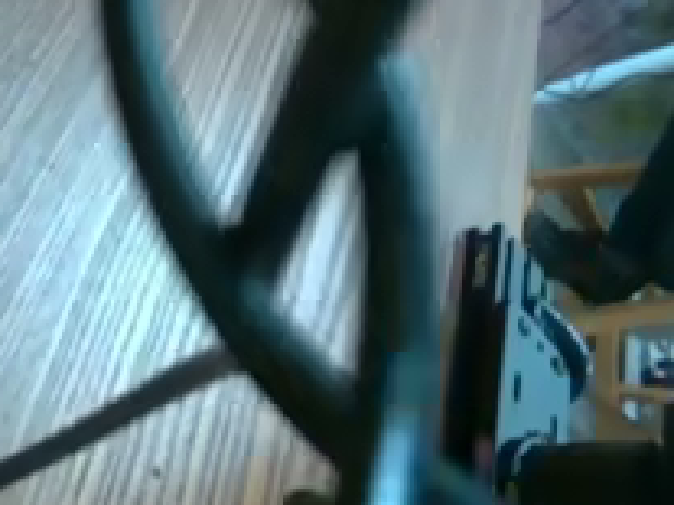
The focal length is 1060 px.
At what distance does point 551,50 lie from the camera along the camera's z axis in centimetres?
262.7

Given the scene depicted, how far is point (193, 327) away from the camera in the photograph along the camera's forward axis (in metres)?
0.385

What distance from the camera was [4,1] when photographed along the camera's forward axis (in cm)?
33.1

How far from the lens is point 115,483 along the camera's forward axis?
1.109ft

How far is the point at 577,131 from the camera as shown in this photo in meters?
2.539

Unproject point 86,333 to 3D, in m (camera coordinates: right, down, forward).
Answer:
(-0.081, 0.027, 0.338)

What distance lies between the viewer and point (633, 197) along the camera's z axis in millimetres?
1983

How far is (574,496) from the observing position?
48.5cm

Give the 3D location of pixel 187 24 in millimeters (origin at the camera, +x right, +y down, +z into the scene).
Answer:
(-60, -91, 416)

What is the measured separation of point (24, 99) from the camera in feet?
1.089

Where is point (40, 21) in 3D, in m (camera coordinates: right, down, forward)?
(-0.100, -0.079, 0.344)

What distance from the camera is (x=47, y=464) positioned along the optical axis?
1.034 ft
